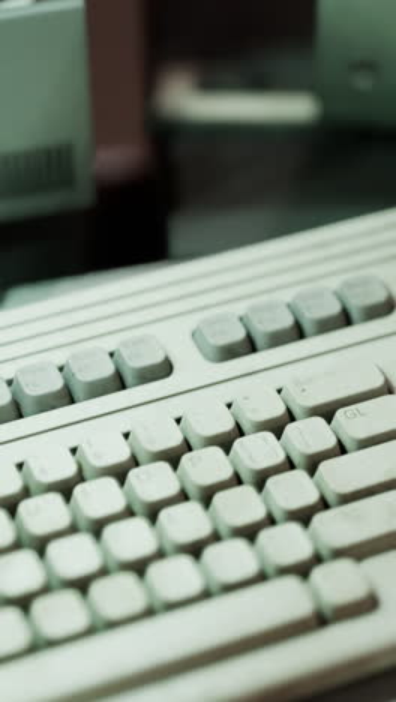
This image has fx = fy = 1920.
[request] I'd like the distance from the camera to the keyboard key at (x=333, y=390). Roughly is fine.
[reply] 65 centimetres
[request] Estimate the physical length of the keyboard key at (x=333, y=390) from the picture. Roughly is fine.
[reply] 3 centimetres
